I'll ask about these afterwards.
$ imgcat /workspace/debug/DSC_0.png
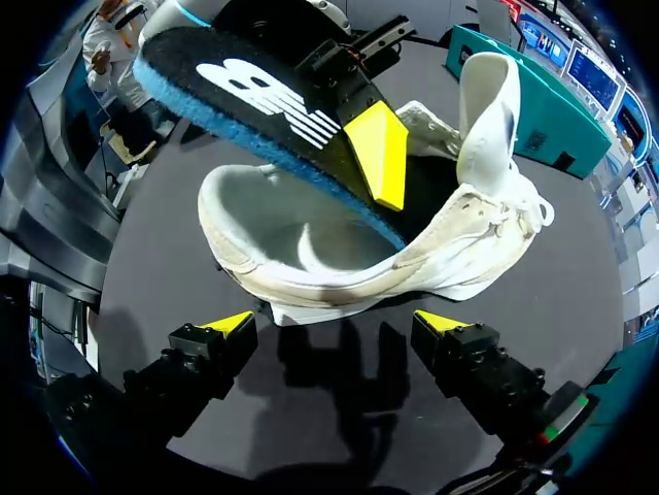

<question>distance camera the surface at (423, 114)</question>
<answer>Approx. 0.100 meters.</answer>
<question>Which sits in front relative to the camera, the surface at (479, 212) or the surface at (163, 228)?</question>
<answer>The surface at (479, 212).</answer>
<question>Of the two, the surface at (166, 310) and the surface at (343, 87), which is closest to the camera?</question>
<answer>The surface at (343, 87).</answer>
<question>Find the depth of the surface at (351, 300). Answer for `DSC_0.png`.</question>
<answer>Approx. 0.105 meters.</answer>
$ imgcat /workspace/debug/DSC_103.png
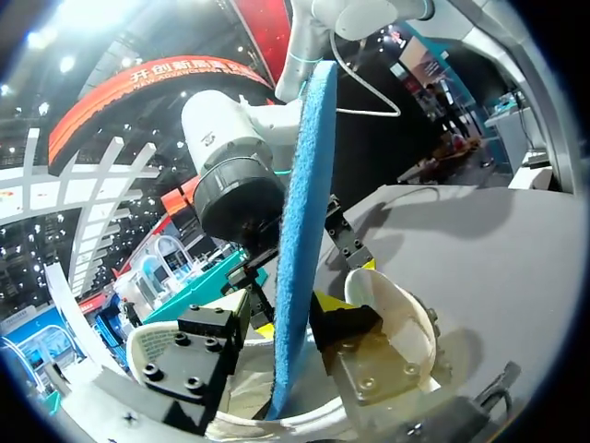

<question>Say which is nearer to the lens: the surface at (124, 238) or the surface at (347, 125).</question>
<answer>The surface at (347, 125).</answer>
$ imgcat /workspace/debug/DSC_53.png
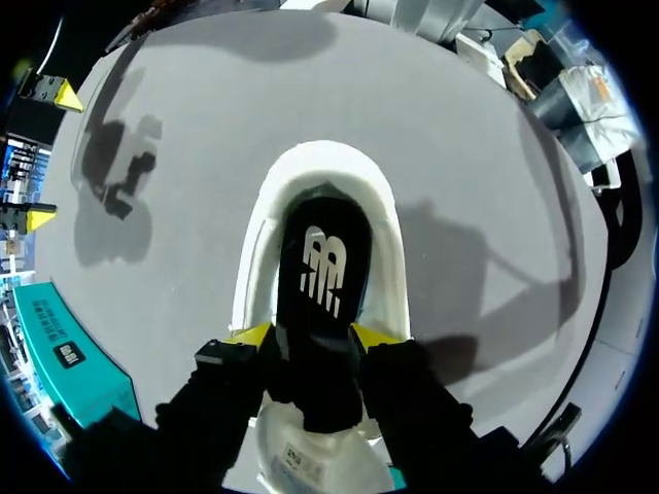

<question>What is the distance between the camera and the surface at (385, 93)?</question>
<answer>Approx. 0.179 meters.</answer>
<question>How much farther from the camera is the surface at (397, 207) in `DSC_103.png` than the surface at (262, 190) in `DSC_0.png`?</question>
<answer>0.375 meters.</answer>
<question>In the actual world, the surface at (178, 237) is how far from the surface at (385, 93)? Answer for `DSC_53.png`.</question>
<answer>Approx. 0.257 meters.</answer>
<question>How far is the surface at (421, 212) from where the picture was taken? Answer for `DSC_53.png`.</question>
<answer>Approx. 0.183 meters.</answer>
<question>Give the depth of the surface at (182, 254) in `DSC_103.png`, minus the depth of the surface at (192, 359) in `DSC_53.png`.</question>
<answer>5.371 meters.</answer>
